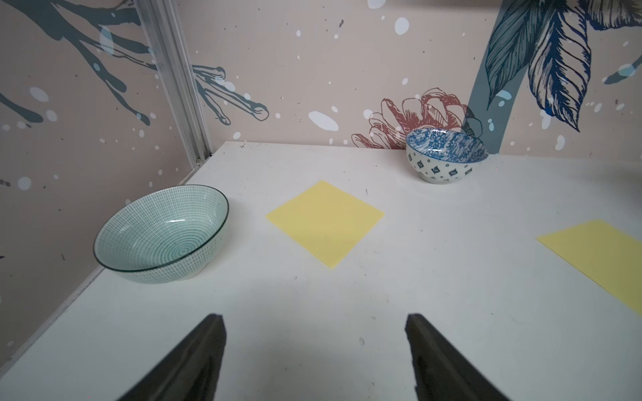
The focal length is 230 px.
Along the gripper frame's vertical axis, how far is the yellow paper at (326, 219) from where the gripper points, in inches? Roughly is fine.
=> 3 inches down
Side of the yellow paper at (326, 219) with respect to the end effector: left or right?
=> right
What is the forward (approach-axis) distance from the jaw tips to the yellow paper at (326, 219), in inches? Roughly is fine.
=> 8 inches
